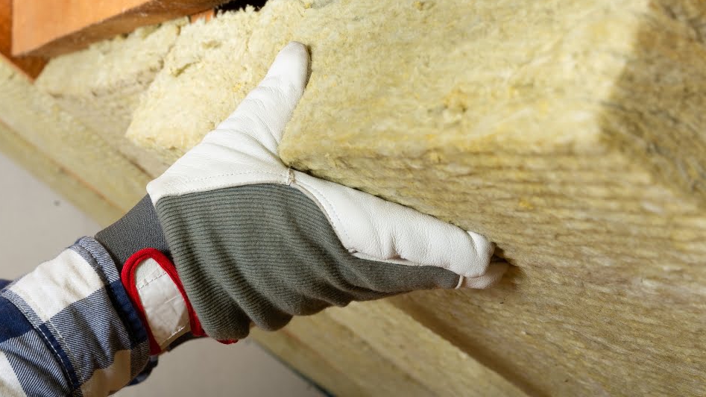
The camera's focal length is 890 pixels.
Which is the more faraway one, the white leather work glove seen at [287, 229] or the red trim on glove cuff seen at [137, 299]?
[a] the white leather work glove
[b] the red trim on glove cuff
[b] the red trim on glove cuff
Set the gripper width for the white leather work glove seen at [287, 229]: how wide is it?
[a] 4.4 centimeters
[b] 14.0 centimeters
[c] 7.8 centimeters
[b] 14.0 centimeters
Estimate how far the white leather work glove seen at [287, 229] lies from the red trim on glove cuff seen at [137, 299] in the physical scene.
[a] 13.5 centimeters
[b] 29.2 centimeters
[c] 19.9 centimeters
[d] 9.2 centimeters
[a] 13.5 centimeters
